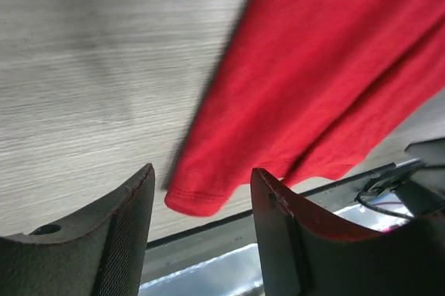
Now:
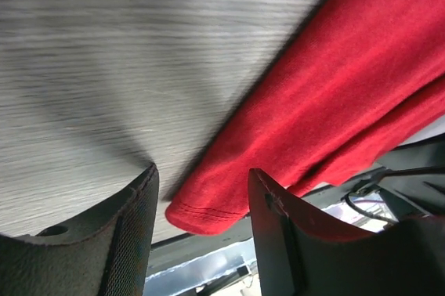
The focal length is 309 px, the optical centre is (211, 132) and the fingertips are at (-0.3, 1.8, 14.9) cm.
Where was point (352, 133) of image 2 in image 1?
[324, 124]
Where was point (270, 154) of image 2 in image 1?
[239, 141]
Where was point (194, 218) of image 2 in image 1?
[186, 201]
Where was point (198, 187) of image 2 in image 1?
[184, 172]
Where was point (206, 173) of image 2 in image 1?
[189, 159]
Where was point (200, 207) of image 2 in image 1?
[190, 190]
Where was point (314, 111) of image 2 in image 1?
[268, 104]
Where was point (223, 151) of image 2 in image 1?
[198, 139]
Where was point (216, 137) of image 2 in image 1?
[191, 129]
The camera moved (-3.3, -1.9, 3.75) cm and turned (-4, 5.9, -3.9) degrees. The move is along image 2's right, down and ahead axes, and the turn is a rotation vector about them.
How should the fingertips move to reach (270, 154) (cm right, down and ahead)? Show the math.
Same point in image 1: (239, 141)
Lens distortion: small
Without the rotation = (239, 141) rotated by (4, -5.9, 3.9) degrees = (207, 120)
Shift in x = 207 - 270 = -63 px
Pixels from centre = 207 - 211 = -4 px
Depth = (focal length × move right - pixels from centre × move ahead) / shift = (309 × (-3.3) - (-4) × 3.75) / (-63) = (-1019.7 - (-15)) / (-63) = -1004.7 / (-63) = 15.9 cm
Right of the camera = (x - centre x) × depth / focal length = (270 - 211) × 15.9 / 309 = 3.0 cm
Down from the camera = (y - centre y) × depth / focal length = (154 - 132) × 15.9 / 309 = 1.1 cm
From the fingertips = (right, down, depth) - fingertips = (3.0, 1.1, 15.9) - (-0.3, 1.8, 14.9) = (3.3, -0.7, 1.0) cm
Between the fingers? maybe
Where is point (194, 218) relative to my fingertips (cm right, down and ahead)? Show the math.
Same point in image 1: (186, 201)
Lens distortion: small
Without the rotation = (186, 201) rotated by (4, -5.9, 3.9) degrees = (150, 177)
Shift in x = 150 - 194 = -44 px
Pixels from centre = 150 - 211 = -61 px
Depth = (focal length × move right - pixels from centre × move ahead) / shift = (309 × (-3.3) - (-61) × 3.75) / (-44) = (-1019.7 - (-228.75)) / (-44) = -790.95 / (-44) = 18.0 cm
Right of the camera = (x - centre x) × depth / focal length = (194 - 211) × 18.0 / 309 = -1.0 cm
Down from the camera = (y - centre y) × depth / focal length = (218 - 132) × 18.0 / 309 = 5.0 cm
From the fingertips = (right, down, depth) - fingertips = (-1.0, 5.0, 18.0) - (-0.3, 1.8, 14.9) = (-0.7, 3.2, 3.1) cm
Between the fingers? no
